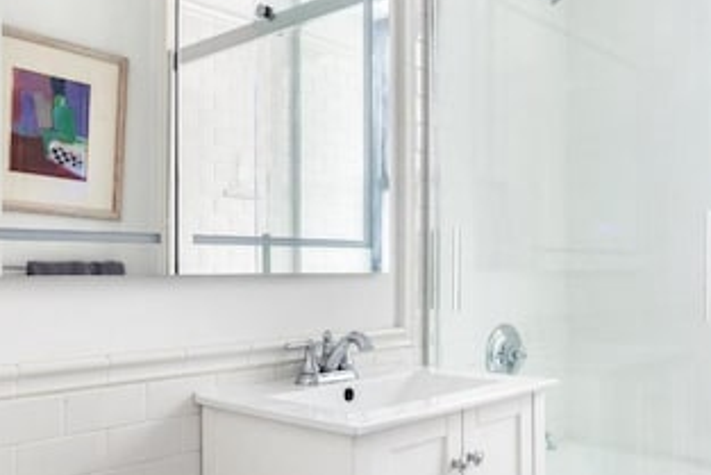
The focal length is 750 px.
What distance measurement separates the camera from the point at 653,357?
6.00ft

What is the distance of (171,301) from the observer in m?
1.60

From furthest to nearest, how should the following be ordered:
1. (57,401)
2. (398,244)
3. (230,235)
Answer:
(398,244) → (230,235) → (57,401)

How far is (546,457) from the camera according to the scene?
1.84 metres

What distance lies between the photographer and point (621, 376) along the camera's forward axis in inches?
75.3

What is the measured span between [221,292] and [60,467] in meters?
0.48

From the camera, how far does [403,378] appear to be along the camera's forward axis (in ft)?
6.25

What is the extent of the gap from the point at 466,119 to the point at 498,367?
2.44 ft

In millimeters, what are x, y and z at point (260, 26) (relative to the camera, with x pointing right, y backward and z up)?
(-213, -1802, 480)

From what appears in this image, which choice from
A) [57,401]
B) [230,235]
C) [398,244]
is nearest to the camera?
[57,401]

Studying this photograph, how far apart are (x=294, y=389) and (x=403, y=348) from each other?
1.66ft

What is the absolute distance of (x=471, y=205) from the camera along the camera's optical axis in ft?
7.32

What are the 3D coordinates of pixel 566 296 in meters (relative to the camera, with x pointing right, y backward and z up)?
(0.61, -2.09, -0.17)

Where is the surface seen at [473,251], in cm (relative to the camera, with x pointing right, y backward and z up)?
(36, -221, -4)

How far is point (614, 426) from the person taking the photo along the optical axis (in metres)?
1.90

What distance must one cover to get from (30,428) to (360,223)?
945 millimetres

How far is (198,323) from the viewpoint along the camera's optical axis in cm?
164

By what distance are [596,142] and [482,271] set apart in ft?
1.61

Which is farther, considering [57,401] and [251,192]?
[251,192]

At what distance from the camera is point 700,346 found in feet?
5.64

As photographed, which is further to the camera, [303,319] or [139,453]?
[303,319]

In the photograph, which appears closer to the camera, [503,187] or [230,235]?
[230,235]

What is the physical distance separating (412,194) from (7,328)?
1148 mm
